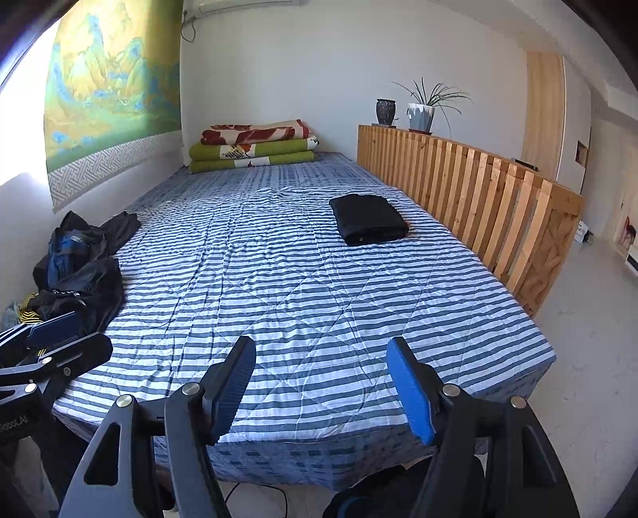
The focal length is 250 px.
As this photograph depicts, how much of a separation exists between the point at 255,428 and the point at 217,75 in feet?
8.101

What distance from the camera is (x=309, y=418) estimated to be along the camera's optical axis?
24.2 cm

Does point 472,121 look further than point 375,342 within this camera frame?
Yes

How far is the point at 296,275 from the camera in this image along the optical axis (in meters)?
0.459

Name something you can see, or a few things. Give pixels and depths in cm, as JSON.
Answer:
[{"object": "bed", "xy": [303, 279], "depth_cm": 44.9}, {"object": "slatted rail", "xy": [479, 199], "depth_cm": 55.0}, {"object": "folded pants", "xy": [369, 218], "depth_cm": 59.3}]

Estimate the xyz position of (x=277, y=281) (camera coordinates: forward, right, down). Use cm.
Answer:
(44.4, -7.9, 1.3)

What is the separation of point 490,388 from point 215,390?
0.344 metres

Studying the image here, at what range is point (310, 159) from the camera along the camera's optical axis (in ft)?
5.462

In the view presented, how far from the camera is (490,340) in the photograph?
1.045 feet

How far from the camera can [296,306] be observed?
393 mm

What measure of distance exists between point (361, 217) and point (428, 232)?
19.3 cm

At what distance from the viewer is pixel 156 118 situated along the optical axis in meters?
1.252

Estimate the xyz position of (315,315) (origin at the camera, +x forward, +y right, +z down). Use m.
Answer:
(0.376, -0.009, 0.063)

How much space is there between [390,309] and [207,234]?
0.505 m

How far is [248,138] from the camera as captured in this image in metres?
1.598

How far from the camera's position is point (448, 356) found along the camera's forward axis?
30.4cm

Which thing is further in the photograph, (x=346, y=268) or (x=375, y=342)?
(x=346, y=268)
